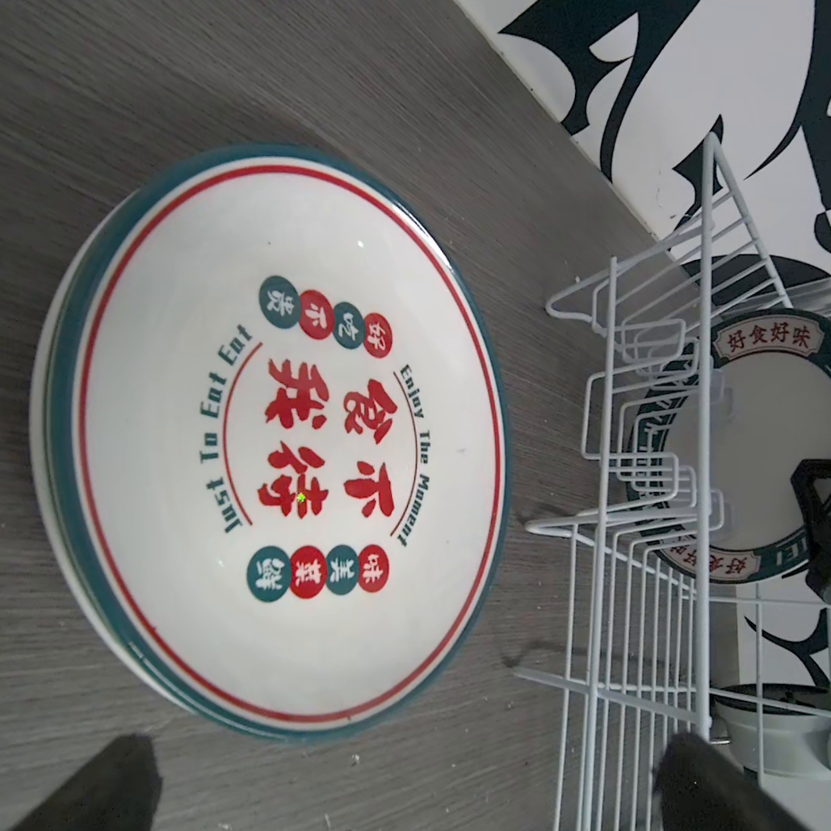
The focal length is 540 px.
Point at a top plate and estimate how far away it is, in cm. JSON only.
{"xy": [270, 397], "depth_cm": 20.5}
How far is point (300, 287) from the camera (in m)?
0.219
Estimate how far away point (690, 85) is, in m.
0.439
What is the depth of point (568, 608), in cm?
37.5
